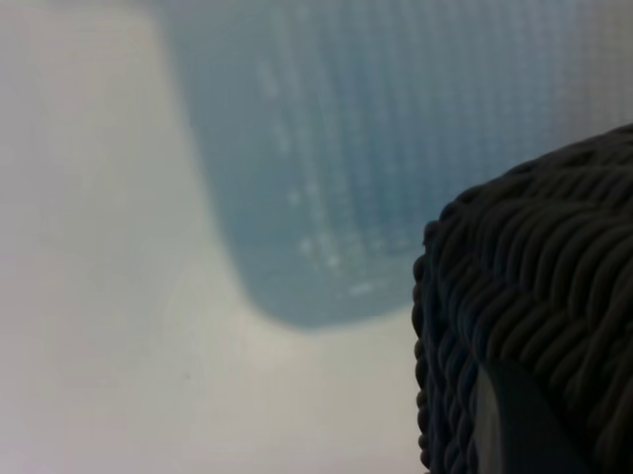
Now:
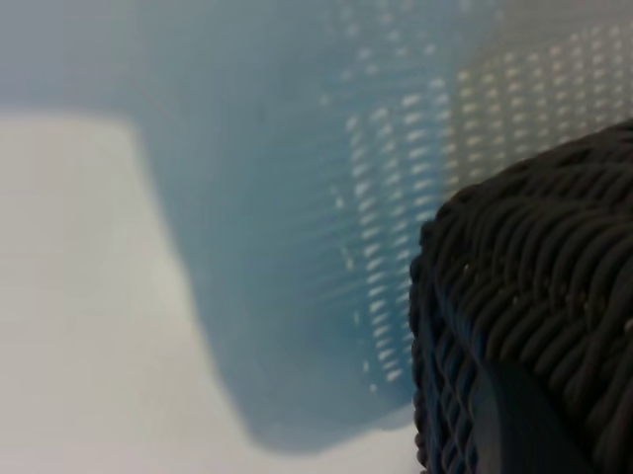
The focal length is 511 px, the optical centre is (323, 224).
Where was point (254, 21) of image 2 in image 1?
out of view
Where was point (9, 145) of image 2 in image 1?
out of view
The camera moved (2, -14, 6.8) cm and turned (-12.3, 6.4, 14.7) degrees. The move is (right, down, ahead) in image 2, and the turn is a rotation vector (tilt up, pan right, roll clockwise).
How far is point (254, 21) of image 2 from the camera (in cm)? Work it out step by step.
Match in image 1: out of view, so can't triangulate
Depth ≈ 13.3 cm
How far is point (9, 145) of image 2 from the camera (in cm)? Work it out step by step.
Match in image 1: out of view, so can't triangulate
Depth ≈ 11.8 cm
